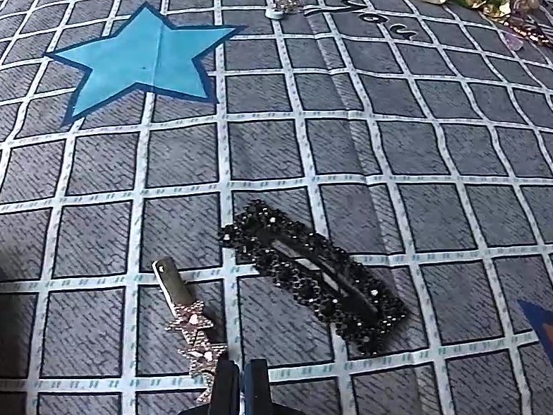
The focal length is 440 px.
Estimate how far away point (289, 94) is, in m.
0.226
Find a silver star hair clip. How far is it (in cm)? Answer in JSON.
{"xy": [187, 325], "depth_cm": 15.2}
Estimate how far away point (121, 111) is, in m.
0.219
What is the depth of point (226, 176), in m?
0.196
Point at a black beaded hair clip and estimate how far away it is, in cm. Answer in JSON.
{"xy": [314, 282], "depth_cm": 16.6}
